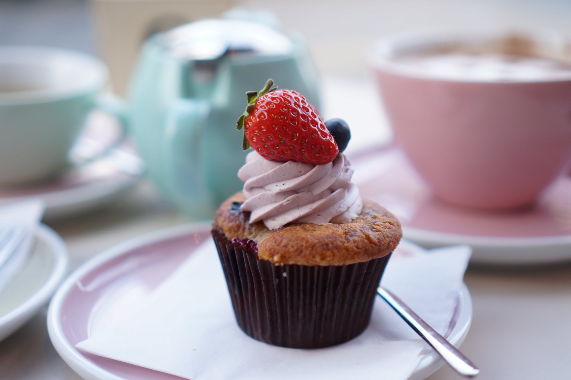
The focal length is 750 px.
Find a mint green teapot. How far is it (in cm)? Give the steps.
Position in the image: (208, 103)
Edges: (158, 187), (254, 24)
Span in the image = sqrt((254 - 158)^2 + (187 - 24)^2) = 189 px
Real span: about 9.6 cm
Distance from the camera = focal length * real span / span in the image = 750 * 9.6 / 189 = 38.1 cm
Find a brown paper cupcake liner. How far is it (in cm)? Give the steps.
Position in the image: (299, 296)
Edges: (227, 282), (371, 310)
Span in the image = sqrt((371 - 227)^2 + (310 - 282)^2) = 147 px
Real span: about 5.9 cm
Distance from the camera = focal length * real span / span in the image = 750 * 5.9 / 147 = 30.1 cm
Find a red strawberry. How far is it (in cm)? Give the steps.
Position in the image: (285, 128)
Edges: (248, 105), (336, 155)
Span in the image = sqrt((336 - 248)^2 + (155 - 105)^2) = 101 px
Real span: about 3.9 cm
Distance from the camera = focal length * real span / span in the image = 750 * 3.9 / 101 = 29.0 cm
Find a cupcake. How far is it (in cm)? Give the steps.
Position in the image: (301, 228)
Edges: (269, 79), (314, 347)
Span in the image = sqrt((314 - 269)^2 + (347 - 79)^2) = 272 px
Real span: about 10.8 cm
Distance from the camera = focal length * real span / span in the image = 750 * 10.8 / 272 = 29.8 cm
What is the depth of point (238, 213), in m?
0.313
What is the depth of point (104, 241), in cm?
39.2
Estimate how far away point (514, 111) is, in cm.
35.6
